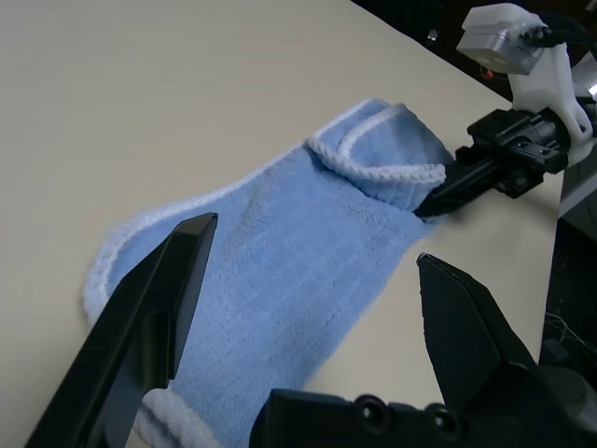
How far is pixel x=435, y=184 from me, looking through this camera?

12.0 in

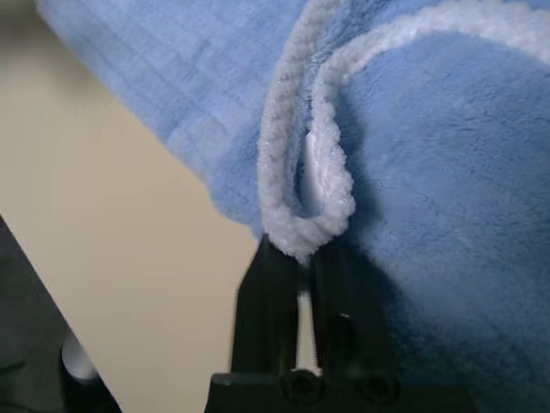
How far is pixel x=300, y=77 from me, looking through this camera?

5.4 in

